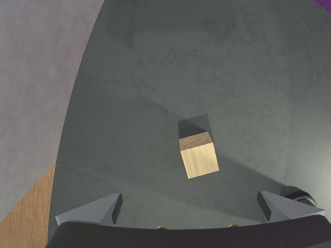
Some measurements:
Right or left: which way to slide the gripper toward the cube?
right
What distance along the pointing axis separates the jaws from the cube?
4.8 inches
